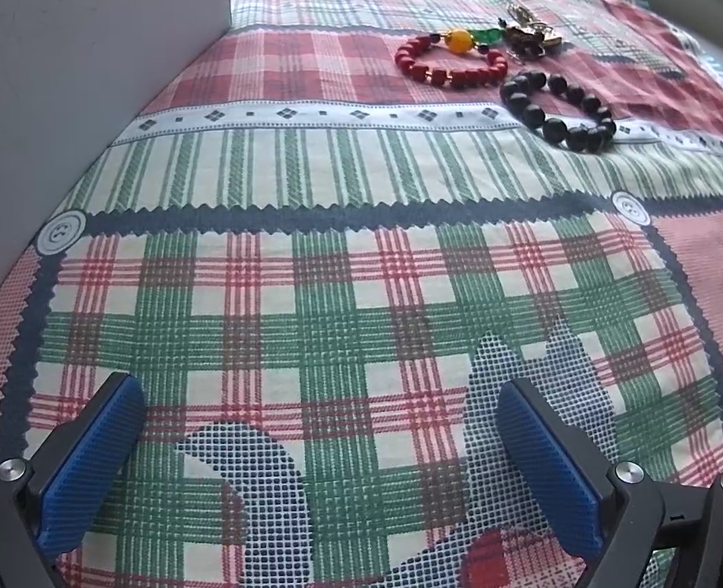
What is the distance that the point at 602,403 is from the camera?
0.117m

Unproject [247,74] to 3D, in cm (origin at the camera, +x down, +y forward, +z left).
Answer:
(-11.4, 19.3, 5.8)

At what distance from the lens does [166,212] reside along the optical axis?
0.455 feet

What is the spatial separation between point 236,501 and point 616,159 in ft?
0.733

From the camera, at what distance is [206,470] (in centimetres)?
9.7

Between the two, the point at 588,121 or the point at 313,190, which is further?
the point at 588,121

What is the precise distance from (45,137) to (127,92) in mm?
55

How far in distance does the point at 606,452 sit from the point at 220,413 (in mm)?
113

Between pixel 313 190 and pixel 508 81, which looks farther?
pixel 508 81

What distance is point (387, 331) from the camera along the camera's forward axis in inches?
4.96

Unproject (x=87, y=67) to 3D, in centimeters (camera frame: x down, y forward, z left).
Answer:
(-8.9, 12.5, 10.8)

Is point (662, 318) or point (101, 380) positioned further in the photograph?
point (662, 318)

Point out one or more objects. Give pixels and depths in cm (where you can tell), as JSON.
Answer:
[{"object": "red bead bracelet", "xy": [450, 59]}, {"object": "black bead bracelet", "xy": [560, 111]}, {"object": "green pendant", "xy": [486, 36], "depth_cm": 24.6}]

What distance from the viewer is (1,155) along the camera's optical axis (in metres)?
0.099

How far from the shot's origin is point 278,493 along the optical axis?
98 millimetres

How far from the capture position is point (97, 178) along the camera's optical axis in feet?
0.480

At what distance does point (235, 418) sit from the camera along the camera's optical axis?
0.350ft

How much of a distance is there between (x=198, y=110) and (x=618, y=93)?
26.8cm
